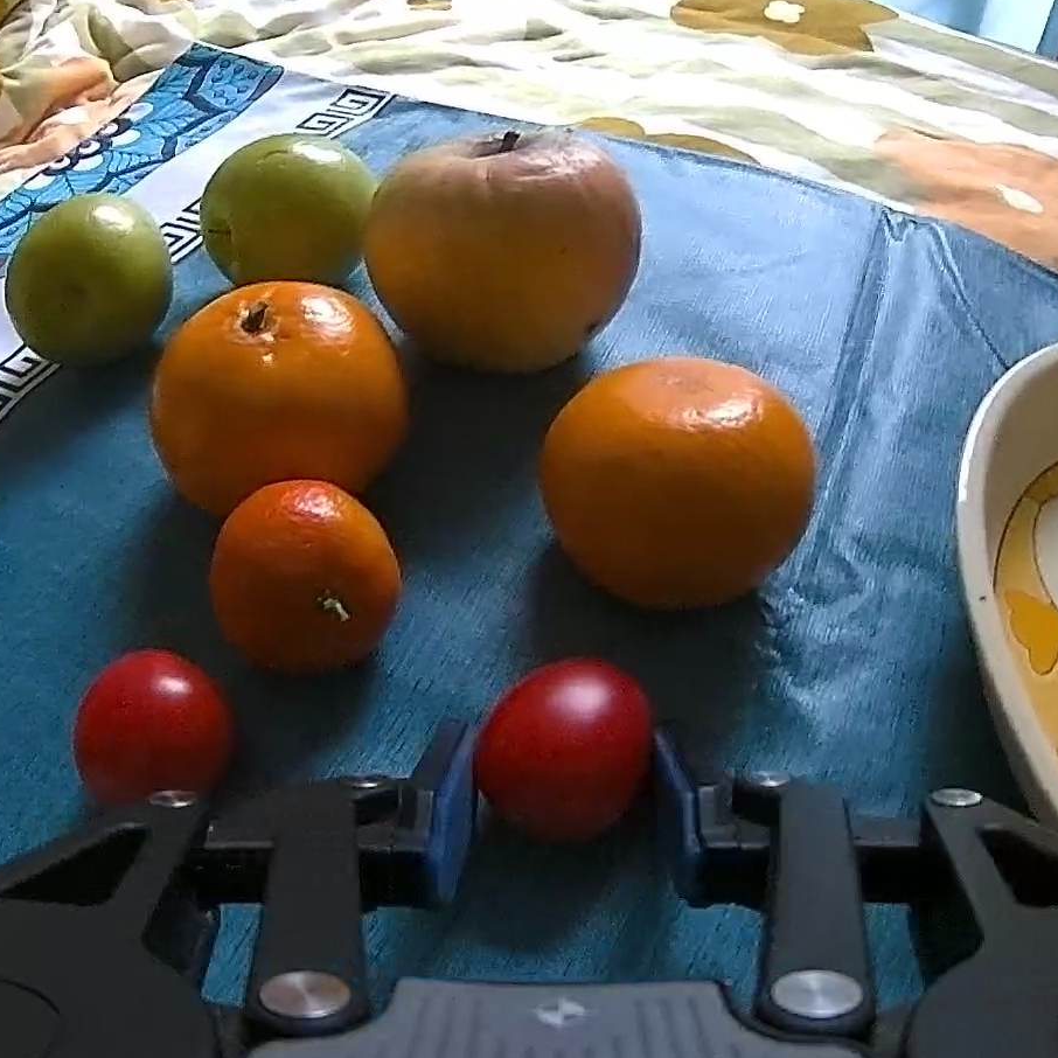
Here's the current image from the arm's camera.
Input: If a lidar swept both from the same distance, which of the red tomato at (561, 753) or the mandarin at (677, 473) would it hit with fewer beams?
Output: the red tomato
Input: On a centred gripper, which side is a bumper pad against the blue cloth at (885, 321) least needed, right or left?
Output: left
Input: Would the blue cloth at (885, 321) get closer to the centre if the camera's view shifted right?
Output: yes
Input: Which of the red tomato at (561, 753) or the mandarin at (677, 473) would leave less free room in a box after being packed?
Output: the mandarin
